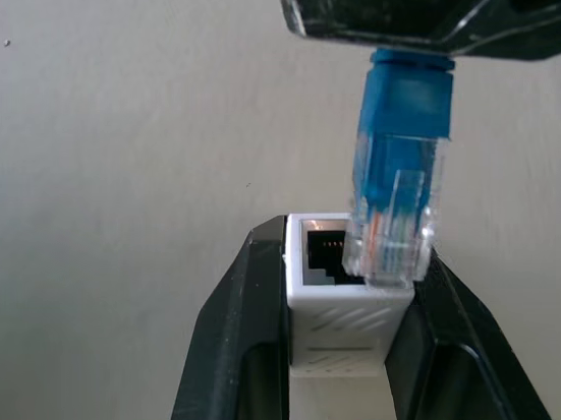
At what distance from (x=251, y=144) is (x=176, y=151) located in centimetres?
2.0

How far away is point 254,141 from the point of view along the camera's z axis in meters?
0.112

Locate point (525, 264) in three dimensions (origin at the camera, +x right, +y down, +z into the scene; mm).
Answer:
(68, 15, 109)

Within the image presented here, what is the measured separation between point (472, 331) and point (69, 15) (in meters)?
0.135

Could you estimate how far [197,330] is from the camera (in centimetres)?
6.4

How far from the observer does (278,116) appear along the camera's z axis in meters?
0.116

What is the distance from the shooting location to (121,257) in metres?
0.099

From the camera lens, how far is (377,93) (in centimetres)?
6.1

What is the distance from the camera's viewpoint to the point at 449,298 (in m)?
0.067

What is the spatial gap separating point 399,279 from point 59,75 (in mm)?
108

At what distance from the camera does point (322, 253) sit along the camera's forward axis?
0.250ft

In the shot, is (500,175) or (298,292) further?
(500,175)

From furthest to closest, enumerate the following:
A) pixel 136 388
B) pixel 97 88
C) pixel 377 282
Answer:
1. pixel 97 88
2. pixel 136 388
3. pixel 377 282

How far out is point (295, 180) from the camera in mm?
109

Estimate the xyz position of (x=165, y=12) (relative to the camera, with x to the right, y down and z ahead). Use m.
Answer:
(-0.036, -0.062, 0.125)

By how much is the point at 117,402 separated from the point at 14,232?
0.158ft

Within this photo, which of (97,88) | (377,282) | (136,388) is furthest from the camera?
(97,88)

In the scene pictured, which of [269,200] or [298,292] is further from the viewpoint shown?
[269,200]

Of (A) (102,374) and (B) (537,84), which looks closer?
(A) (102,374)

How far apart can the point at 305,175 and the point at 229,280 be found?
0.047 m

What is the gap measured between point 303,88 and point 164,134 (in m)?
0.043

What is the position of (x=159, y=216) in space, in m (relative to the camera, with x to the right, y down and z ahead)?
(-0.031, 0.002, 0.103)

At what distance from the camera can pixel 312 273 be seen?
7.1cm
